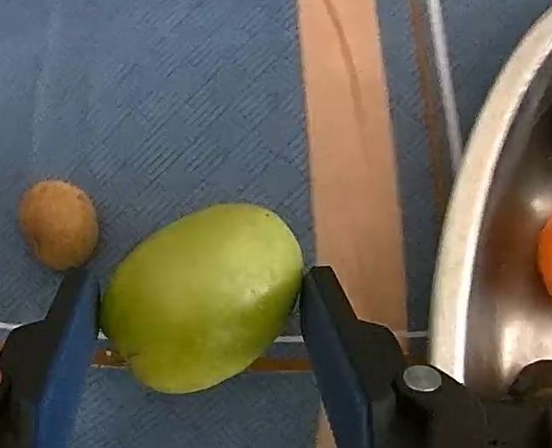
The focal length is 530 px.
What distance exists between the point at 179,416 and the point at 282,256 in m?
0.061

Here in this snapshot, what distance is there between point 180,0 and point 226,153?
5.8cm

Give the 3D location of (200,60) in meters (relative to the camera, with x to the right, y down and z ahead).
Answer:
(-0.024, -0.052, 0.160)

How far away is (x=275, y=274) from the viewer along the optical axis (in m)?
0.113

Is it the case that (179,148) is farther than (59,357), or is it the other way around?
(179,148)

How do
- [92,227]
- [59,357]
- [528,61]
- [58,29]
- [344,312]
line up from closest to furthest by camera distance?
[59,357] < [344,312] < [528,61] < [92,227] < [58,29]

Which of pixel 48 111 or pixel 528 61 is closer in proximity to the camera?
pixel 528 61

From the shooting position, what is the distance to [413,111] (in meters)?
0.153

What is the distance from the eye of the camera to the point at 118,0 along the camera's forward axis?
167mm

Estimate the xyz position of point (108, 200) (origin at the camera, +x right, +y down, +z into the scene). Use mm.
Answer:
(-51, -7, 155)

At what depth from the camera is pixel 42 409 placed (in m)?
0.070

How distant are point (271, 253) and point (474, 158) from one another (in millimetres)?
54

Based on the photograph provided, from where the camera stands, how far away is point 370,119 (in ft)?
0.504

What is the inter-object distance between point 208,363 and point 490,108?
90mm

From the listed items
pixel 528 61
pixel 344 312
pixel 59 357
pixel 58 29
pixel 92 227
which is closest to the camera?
pixel 59 357

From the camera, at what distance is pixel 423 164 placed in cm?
15.1

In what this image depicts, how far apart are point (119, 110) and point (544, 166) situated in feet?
0.441

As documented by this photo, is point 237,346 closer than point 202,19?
Yes

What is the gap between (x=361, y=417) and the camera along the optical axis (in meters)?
0.077

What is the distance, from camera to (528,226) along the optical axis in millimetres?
142

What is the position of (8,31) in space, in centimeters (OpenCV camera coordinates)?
(-10.0, -7.1, 16.9)

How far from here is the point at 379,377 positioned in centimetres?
8.3
